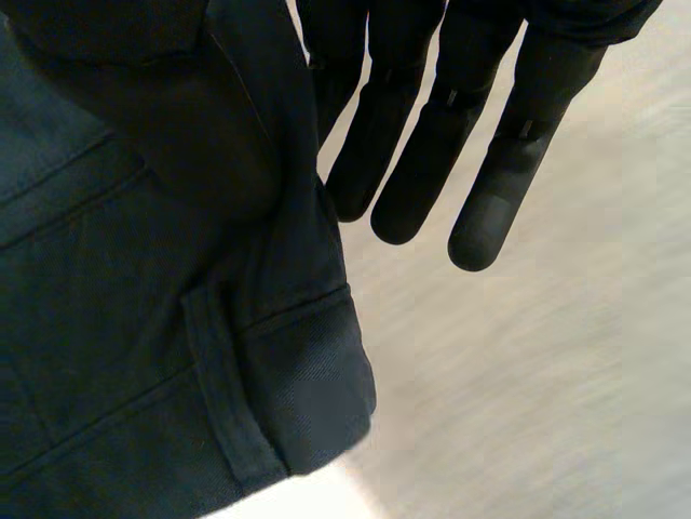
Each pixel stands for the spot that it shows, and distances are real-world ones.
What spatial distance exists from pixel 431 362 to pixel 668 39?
477 mm

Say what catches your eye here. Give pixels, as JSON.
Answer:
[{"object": "garment", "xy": [108, 324]}]

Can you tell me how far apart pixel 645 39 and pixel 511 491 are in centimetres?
57.6

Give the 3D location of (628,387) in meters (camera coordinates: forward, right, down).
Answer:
(0.503, 0.343, 0.157)

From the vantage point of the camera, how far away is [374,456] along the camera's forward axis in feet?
1.941

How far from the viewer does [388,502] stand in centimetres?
58.8

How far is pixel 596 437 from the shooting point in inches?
20.22

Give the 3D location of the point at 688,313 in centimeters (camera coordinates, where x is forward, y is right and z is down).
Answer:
(48.6, 40.0, 6.6)

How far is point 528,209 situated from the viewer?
0.533 meters

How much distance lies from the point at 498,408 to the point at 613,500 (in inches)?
6.50

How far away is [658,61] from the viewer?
1.614 ft

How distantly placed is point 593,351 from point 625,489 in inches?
6.57

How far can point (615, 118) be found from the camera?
1.654 ft

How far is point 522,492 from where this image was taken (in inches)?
21.23

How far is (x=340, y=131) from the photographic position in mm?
602
